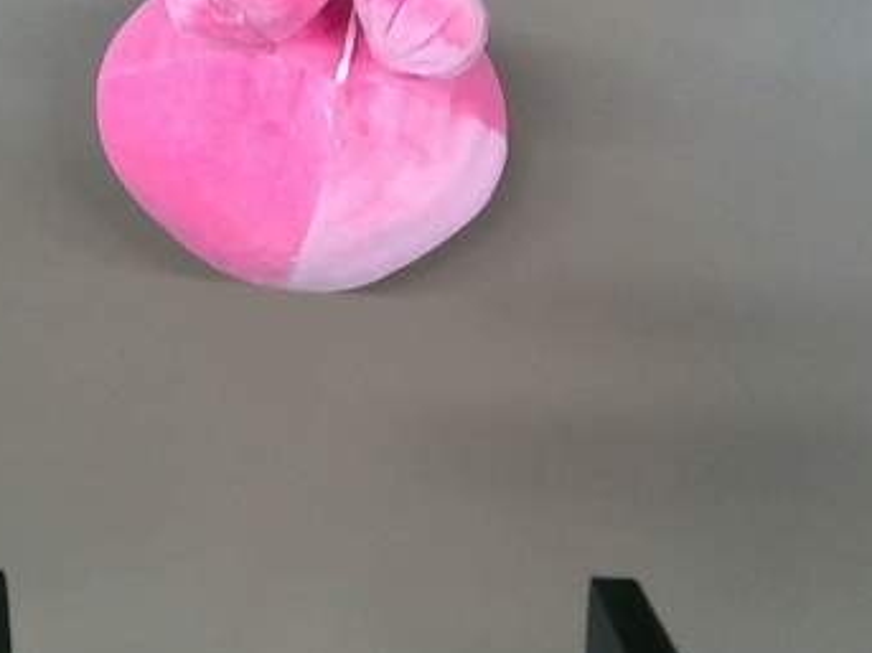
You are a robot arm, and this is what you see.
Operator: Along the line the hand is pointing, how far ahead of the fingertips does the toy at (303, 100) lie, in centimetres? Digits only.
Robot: 22.2
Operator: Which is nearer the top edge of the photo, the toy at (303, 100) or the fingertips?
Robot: the toy at (303, 100)
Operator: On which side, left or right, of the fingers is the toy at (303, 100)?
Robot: left
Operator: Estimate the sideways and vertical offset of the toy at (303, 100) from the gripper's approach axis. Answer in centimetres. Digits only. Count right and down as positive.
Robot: (-1.4, -9.0)
